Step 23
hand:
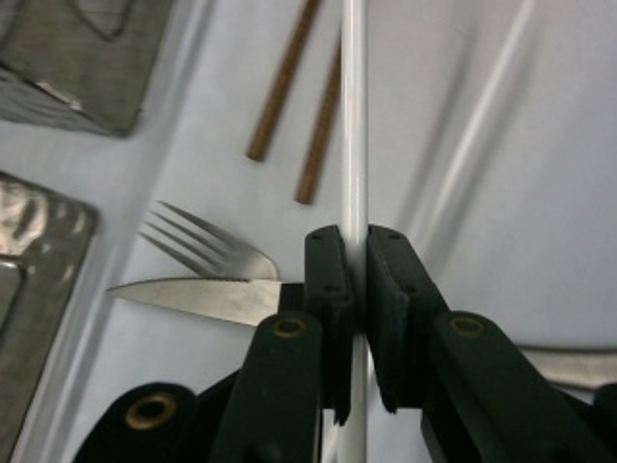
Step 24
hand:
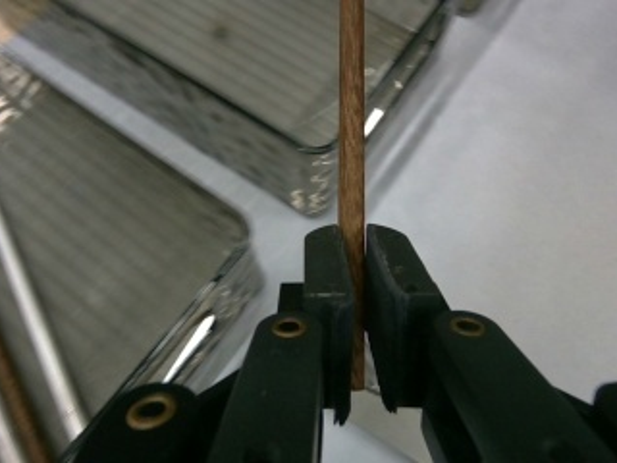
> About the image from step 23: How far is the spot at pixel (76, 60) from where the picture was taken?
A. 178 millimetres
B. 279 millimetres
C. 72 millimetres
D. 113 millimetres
A
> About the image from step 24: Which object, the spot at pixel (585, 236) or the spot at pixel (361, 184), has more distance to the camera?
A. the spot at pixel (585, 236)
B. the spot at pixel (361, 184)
A
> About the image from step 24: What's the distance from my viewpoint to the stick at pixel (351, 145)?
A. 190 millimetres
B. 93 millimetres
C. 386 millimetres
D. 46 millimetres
B
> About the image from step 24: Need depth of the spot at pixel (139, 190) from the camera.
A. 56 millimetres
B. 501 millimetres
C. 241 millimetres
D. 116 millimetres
C
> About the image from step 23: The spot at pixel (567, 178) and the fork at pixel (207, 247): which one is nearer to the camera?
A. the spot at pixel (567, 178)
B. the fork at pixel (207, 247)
A
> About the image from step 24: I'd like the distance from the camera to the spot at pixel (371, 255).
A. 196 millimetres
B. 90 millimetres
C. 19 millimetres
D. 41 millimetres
B
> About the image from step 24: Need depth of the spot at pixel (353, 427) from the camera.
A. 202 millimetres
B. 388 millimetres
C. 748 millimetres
A
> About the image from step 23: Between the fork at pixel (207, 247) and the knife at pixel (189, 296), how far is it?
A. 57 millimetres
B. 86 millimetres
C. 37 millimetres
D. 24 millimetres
D
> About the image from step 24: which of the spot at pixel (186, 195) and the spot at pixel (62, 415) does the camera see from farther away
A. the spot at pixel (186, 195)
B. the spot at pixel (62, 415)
A
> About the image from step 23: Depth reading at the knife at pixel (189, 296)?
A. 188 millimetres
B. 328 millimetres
A
